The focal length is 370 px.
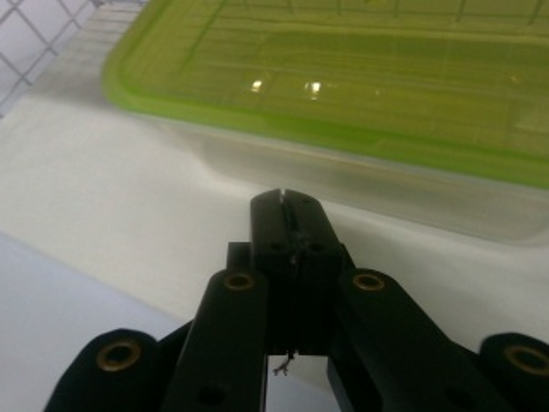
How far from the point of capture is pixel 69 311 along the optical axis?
148 millimetres

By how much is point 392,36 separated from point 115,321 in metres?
0.169

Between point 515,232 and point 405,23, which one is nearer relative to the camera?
point 515,232

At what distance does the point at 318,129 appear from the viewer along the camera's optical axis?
3.46 inches

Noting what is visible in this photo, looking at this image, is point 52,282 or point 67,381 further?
point 52,282

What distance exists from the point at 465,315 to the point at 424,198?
3.7 centimetres

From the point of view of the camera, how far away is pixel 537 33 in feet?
0.510

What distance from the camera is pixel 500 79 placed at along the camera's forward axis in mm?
151

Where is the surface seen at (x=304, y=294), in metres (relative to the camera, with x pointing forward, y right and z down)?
(0.079, 0.006, 0.018)

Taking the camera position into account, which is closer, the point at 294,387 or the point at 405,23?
the point at 294,387

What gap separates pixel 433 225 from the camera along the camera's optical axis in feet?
0.405

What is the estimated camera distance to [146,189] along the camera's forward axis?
0.153m

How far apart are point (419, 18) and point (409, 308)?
0.492 feet

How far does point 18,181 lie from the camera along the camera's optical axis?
17.1 cm

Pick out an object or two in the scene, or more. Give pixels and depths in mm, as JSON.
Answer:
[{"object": "container", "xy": [362, 95], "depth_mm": 161}]

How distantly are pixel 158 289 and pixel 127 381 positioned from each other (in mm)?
81

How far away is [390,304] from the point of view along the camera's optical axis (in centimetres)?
6.8

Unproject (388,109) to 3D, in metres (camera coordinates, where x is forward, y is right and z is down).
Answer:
(0.156, 0.046, -0.040)
